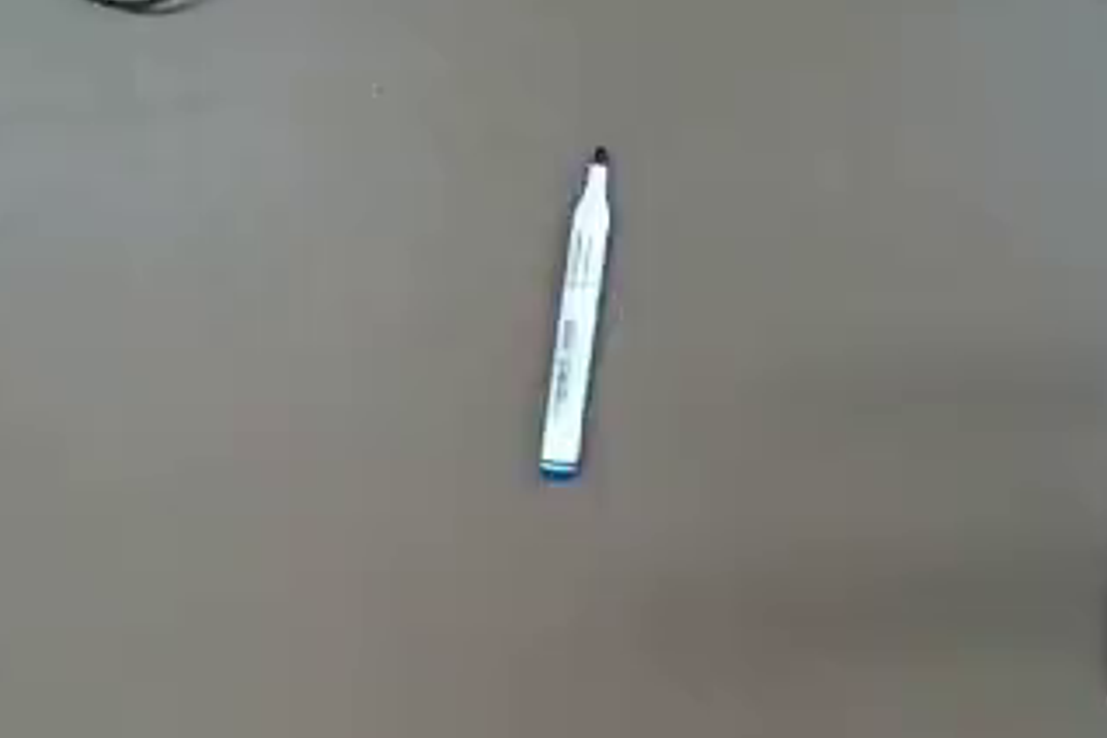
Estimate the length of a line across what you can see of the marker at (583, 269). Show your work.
True span ≈ 13.7 cm
Edges: (557, 479), (599, 151)
Apparent span = √((599 - 557)² + (479 - 151)²) = 331 px
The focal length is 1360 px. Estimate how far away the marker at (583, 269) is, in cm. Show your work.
Distance from the camera = focal length × true span / apparent span = 1360 × 13.7 / 331 = 56.3 cm
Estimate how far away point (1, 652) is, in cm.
60.6
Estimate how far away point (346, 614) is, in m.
0.599
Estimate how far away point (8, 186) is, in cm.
56.6
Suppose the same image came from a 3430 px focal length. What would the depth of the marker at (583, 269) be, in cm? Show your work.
Distance from the camera = focal length × true span / apparent span = 3430 × 13.7 / 331 = 142.0 cm
